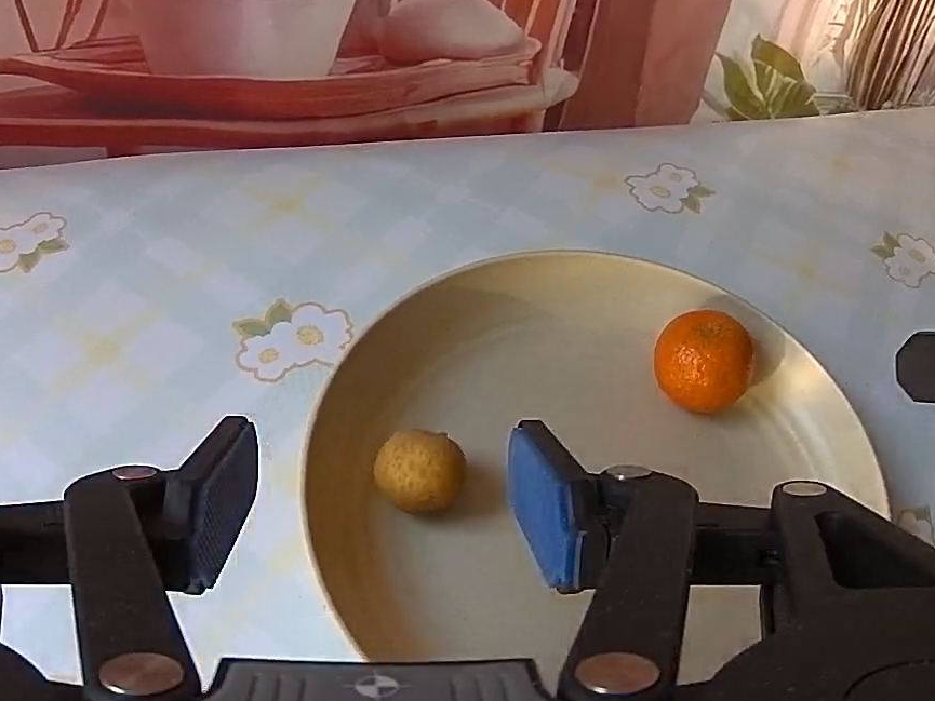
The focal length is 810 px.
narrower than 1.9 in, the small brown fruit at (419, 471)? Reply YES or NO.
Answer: YES.
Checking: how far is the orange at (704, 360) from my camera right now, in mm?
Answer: ~267 mm.
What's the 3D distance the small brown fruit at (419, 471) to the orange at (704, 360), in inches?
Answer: ~4.3 in.
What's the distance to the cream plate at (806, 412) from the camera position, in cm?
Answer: ~26.6 cm.
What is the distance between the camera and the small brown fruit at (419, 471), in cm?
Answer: ~23.6 cm.
